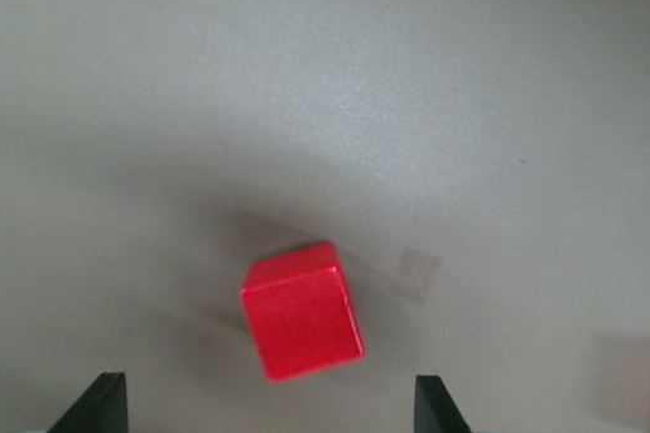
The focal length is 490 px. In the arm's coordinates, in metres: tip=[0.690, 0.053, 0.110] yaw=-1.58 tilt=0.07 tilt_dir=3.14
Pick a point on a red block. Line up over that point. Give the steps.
Red block: pixel (294, 296)
Going straight down, the gripper lands at: (280, 313)
Error right in the image ≈ 0.007 m
Error up in the image ≈ 0.008 m
Image right, in the arm's axes = (cos(yaw), sin(yaw)) = (cos(-1.58), sin(-1.58)) = (-0.009, -1.000)
Image up, in the arm's axes = (-sin(yaw), cos(yaw)) = (1.000, -0.009)
Move = error right × image right + error up × image up = 0.007 × (-0.009, -1.000) + 0.008 × (1.000, -0.009) = (0.008, -0.007) m
New position = tip + move = (0.690, 0.053) + (0.008, -0.007) = (0.698, 0.046) m
Length of the move = √(0.008² + (-0.007)²) = 0.011 m
Lined up before the move (within 0.02 m)? 0.011 < 0.02, so yes
